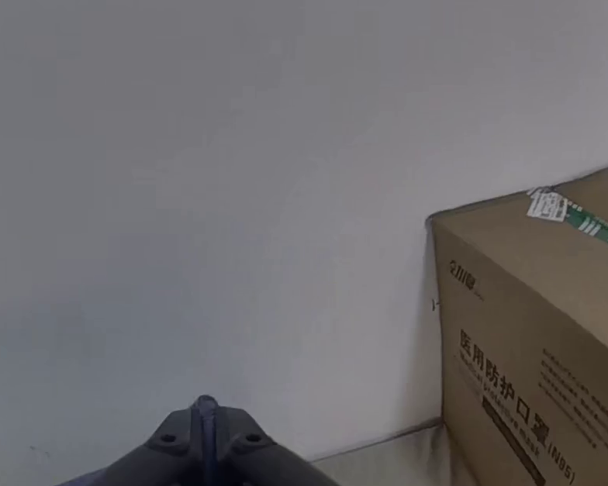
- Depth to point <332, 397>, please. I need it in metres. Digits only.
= 0.90
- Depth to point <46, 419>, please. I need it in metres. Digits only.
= 0.80
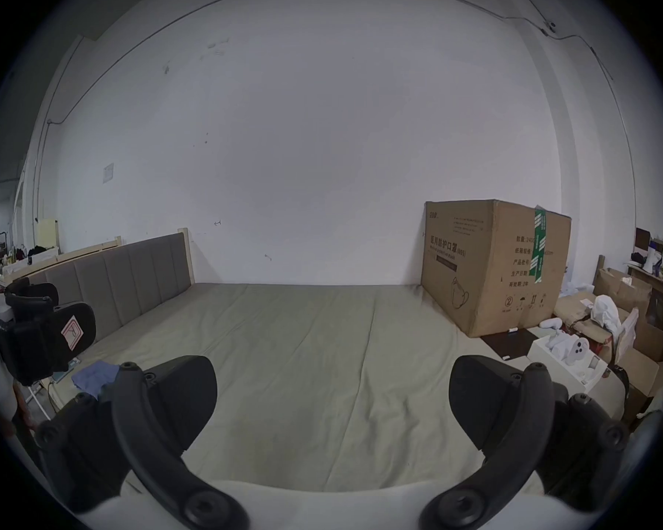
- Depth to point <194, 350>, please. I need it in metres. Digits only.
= 0.57
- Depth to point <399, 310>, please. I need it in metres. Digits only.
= 0.89
